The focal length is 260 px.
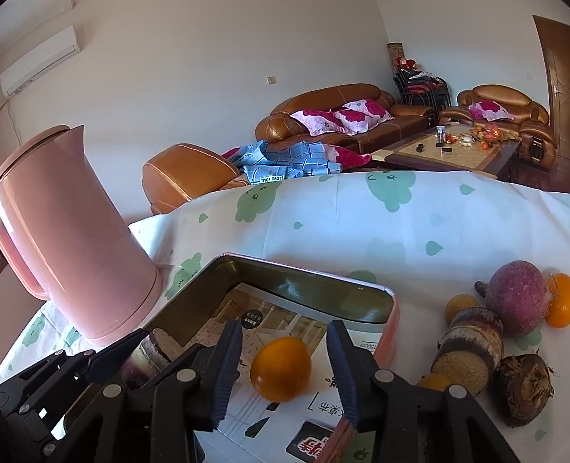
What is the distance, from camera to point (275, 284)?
20.1 centimetres

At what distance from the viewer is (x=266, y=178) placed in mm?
1018

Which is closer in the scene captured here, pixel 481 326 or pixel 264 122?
pixel 481 326

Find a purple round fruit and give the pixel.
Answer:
[518, 297]

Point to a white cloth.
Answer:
[404,224]

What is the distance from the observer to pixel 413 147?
1.42 meters

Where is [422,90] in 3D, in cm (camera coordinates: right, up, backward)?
(192.5, 206.0, -283.9)

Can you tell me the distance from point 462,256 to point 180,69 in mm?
2594

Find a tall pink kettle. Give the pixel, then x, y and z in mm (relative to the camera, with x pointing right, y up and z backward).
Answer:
(68, 233), at (-209, 6, -181)

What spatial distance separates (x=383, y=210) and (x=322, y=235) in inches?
2.24

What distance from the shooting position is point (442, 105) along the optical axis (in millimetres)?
2862

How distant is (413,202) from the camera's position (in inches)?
7.45

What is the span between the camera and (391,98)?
3.02m

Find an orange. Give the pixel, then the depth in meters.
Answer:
[282,367], 0.124 meters

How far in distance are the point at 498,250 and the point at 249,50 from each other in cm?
287.5

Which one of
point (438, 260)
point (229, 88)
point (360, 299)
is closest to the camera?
point (360, 299)

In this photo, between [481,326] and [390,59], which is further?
[390,59]

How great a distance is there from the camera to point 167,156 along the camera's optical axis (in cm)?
121.7

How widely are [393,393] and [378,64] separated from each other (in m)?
4.30

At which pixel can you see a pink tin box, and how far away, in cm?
(305, 278), 17.3 cm

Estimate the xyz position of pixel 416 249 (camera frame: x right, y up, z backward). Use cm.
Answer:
(10.4, -1.2, -18.3)

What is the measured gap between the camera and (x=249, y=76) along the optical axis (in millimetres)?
2297
